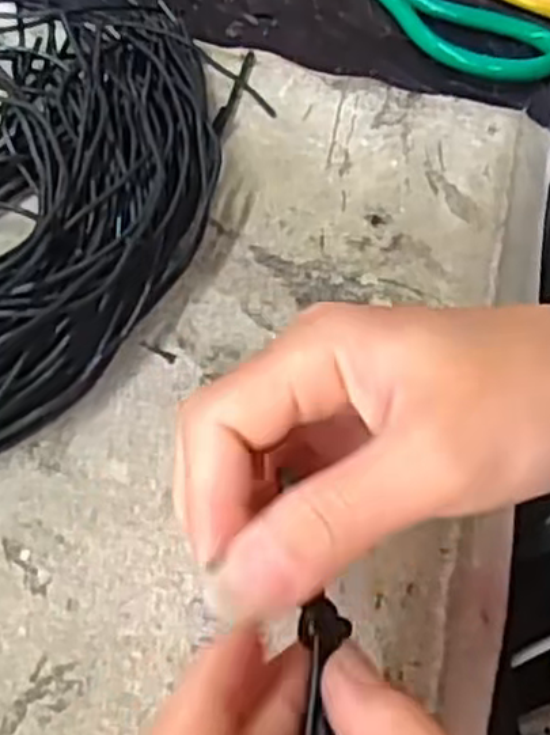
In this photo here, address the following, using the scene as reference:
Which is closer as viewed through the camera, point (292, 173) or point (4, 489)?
point (4, 489)

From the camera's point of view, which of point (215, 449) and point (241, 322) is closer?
point (215, 449)

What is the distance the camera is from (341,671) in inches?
9.00

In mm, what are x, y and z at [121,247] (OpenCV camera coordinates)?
(-53, -42, 322)

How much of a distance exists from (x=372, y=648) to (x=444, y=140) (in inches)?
8.17

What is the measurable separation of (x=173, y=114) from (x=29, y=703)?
212 mm

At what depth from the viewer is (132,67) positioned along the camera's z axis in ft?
1.259

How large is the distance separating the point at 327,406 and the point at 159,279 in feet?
0.392

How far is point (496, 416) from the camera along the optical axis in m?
0.215

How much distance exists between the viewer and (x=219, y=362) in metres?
0.333

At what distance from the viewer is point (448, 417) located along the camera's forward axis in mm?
213

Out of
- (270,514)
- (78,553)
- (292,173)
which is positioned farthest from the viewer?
(292,173)

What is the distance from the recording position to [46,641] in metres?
0.285

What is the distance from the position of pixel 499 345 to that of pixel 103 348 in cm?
14.9

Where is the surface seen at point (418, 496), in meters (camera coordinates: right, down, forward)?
(0.033, 0.028, 0.217)

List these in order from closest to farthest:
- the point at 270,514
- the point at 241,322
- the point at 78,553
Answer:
1. the point at 270,514
2. the point at 78,553
3. the point at 241,322

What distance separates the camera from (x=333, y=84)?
15.89 inches

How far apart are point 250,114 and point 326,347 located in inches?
7.77

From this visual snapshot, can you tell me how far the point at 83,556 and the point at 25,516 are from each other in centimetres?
2.3

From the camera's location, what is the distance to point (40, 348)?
0.309 meters

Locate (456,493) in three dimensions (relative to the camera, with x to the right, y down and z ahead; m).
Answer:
(0.041, 0.027, 0.217)

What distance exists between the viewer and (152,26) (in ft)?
1.322

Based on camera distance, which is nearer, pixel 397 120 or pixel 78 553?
pixel 78 553
